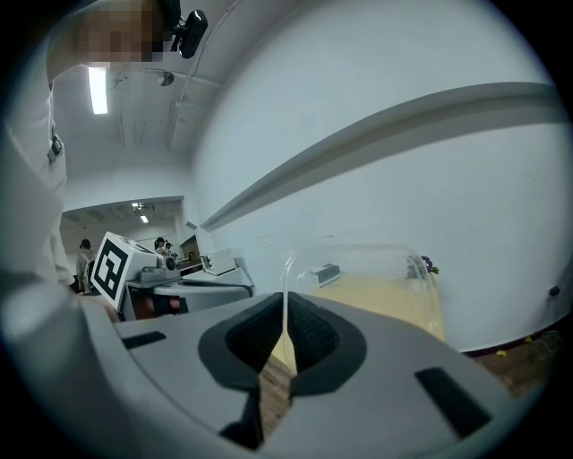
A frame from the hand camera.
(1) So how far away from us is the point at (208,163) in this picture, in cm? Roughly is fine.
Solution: 161cm
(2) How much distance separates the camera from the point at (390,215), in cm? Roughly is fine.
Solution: 57cm
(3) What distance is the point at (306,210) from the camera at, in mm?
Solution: 903mm
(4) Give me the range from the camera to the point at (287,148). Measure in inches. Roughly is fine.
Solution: 29in
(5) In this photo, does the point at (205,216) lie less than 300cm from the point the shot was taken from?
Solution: yes
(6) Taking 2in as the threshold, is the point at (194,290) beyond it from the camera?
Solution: yes
